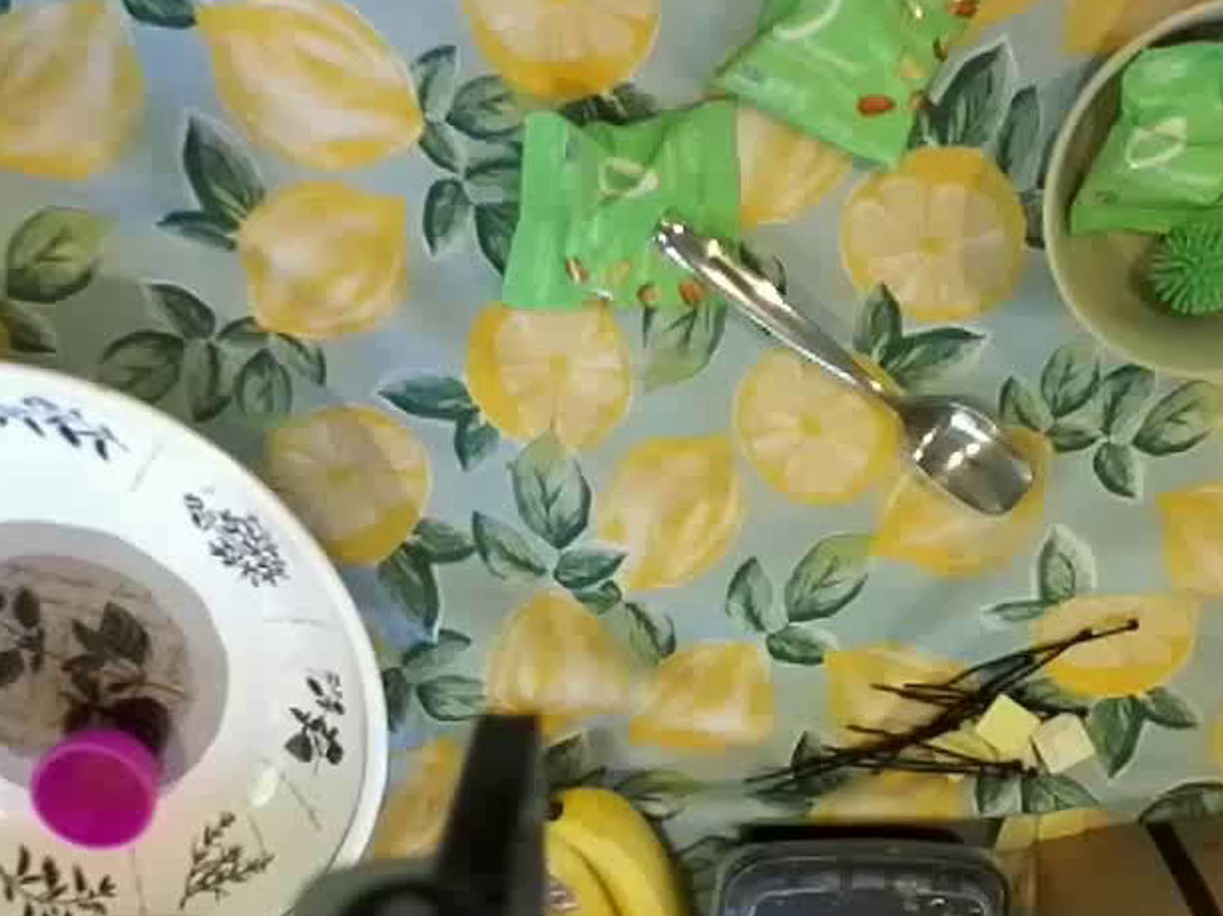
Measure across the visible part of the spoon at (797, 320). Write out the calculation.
Physical size ≈ 20.0 cm
Endpoints: (673, 221), (1020, 498)
Size in pixels = √((1020 - 673)² + (498 - 221)²) = 444 px
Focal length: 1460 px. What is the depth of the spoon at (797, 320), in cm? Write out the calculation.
Depth = focal length · physical size / size in pixels = 1460 · 20.0 / 444 = 65.8 cm
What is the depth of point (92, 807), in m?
0.700
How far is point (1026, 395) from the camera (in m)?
0.665
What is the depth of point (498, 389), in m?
0.658
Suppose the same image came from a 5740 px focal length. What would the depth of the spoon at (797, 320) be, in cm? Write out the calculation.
Depth = focal length · physical size / size in pixels = 5740 · 20.0 / 444 = 258.6 cm
